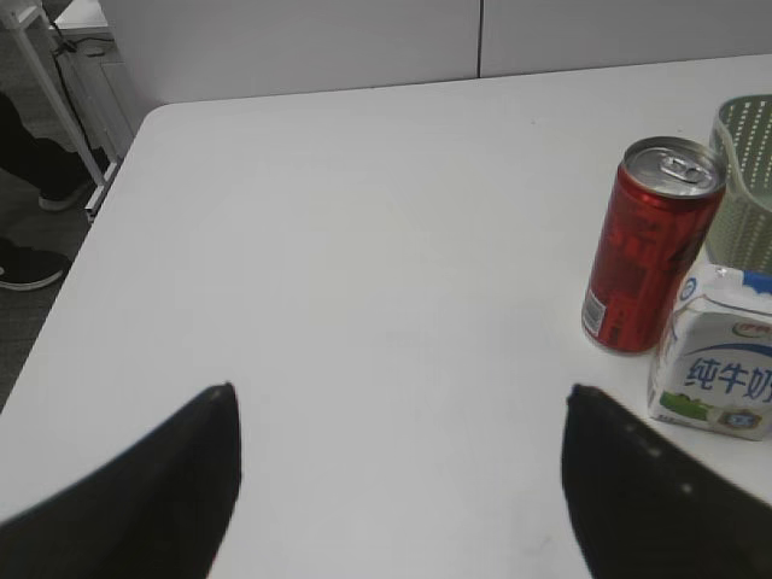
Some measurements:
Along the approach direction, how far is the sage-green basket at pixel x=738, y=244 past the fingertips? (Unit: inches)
11.4 in in the pointing direction.
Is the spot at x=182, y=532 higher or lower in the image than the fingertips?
In the image, the spot at x=182, y=532 appears lower than the fingertips.
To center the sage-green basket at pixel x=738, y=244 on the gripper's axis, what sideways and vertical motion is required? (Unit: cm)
Shift 23.5 cm right and 5.2 cm down.
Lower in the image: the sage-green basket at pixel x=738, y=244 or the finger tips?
The finger tips are lower in the image.
